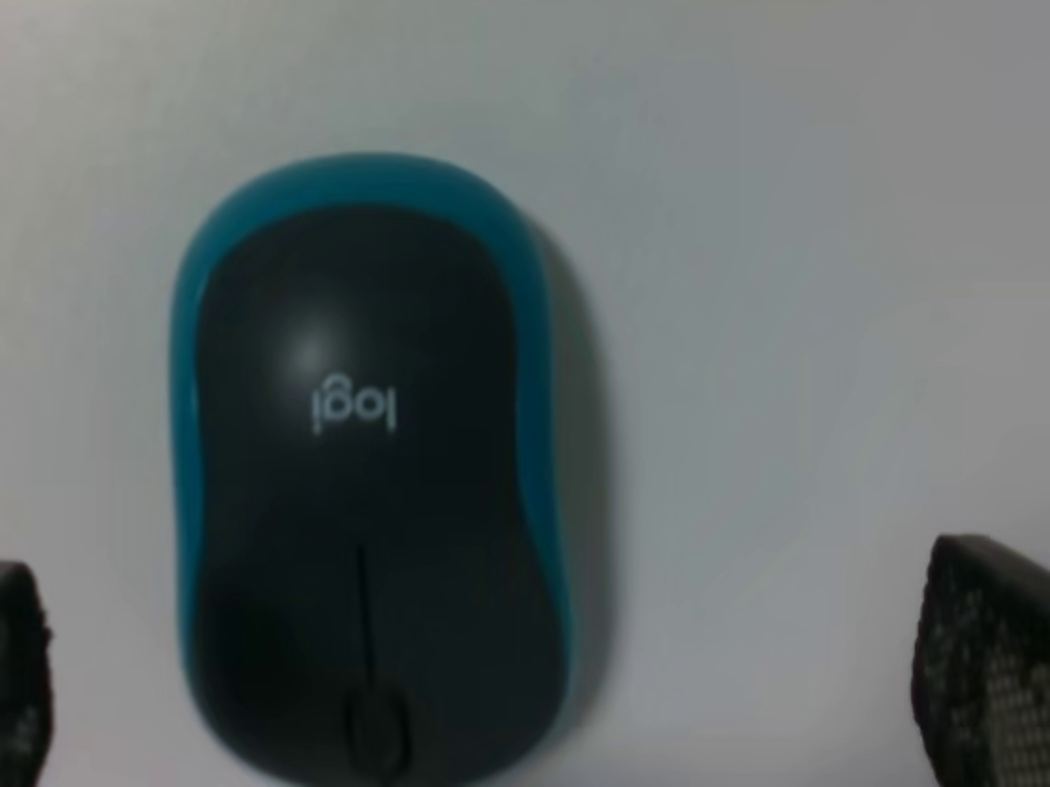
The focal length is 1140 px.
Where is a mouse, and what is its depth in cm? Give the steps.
Location: (370, 466)
Edge pixels: (175, 479), (554, 464)
Apparent size = √((554 - 175)² + (479 - 464)²) = 379 px
Physical size ≈ 5.0 cm
Distance from the camera = focal length × physical size / apparent size = 1140 × 5.0 / 379 = 15.0 cm
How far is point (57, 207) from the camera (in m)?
0.178
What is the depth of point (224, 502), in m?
0.144
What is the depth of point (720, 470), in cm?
18.4
